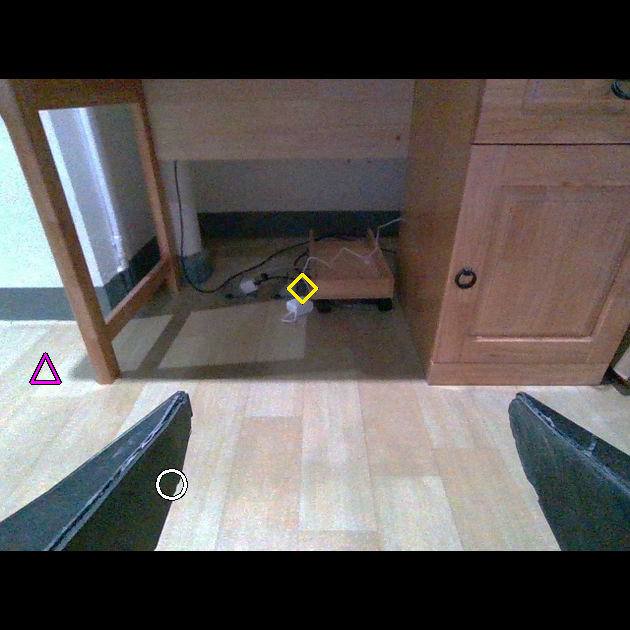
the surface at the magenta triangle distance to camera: 98.9 centimeters.
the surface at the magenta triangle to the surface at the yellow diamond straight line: 78.1 centimeters.
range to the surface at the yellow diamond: 136.8 centimeters.
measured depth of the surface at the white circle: 8.9 centimeters.
